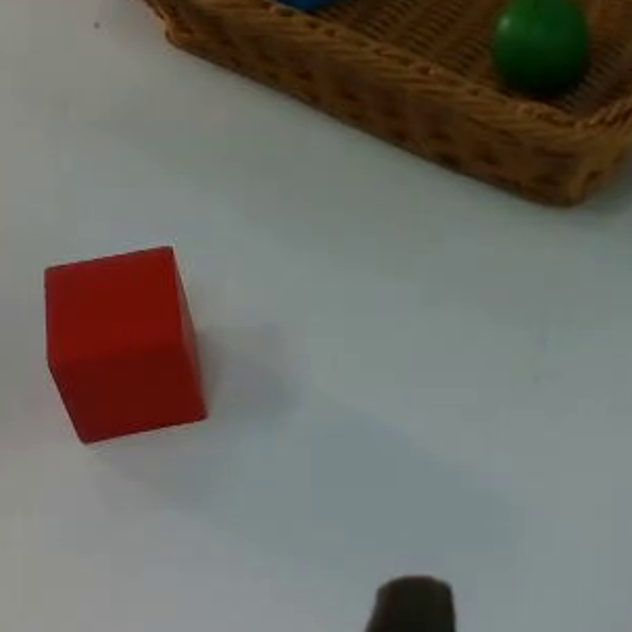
How wide should I open the fingers to get around the cube at [124, 345]? Measure in cm. Digits only.
Answer:
5.1
How far into the scene is the cube at [124, 345], counting from the camera? Measure in cm. Digits only.
Answer:
43.4
The basket at [368, 80] — depth? Measure in cm. Digits only.
Answer:
52.6
